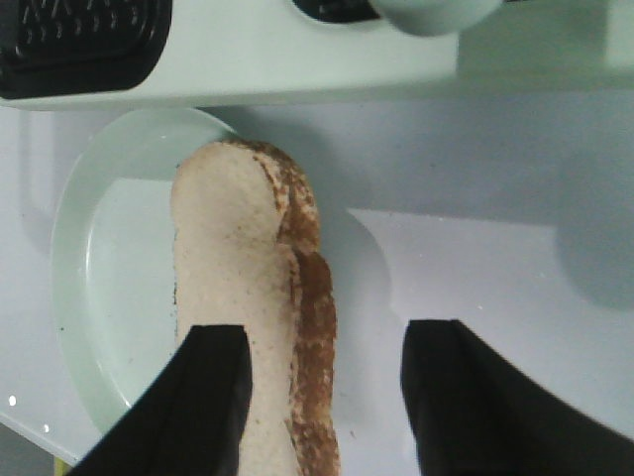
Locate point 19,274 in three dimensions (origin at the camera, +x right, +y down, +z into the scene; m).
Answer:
(-0.212, 0.034, 0.353)

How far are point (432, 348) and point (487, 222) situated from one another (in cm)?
9.0

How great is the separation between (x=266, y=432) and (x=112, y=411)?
15.5 cm

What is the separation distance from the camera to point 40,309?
34.0 centimetres

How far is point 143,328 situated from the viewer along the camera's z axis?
272mm

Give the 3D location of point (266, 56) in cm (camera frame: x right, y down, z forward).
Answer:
(-1.5, -5.4, 15.4)

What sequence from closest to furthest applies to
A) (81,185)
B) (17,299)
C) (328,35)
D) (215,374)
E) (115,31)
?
1. (215,374)
2. (328,35)
3. (115,31)
4. (81,185)
5. (17,299)

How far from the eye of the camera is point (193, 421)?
0.08m

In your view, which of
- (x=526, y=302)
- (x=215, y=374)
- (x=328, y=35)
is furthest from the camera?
(x=526, y=302)

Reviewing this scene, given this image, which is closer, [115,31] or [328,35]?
[328,35]

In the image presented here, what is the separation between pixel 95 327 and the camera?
11.40 inches

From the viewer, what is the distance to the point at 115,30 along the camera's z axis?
0.19 meters

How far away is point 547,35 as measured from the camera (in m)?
0.11

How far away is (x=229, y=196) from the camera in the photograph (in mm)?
180

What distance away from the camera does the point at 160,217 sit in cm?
26.2

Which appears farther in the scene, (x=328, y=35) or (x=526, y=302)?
(x=526, y=302)

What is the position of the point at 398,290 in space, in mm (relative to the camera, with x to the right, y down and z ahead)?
(33, 25, 192)

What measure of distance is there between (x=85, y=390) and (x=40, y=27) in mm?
193

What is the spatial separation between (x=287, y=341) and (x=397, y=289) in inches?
2.14

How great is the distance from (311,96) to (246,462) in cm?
12.6

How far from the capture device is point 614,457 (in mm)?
65

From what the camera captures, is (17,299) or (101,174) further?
(17,299)

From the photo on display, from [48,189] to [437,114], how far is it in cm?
26.7
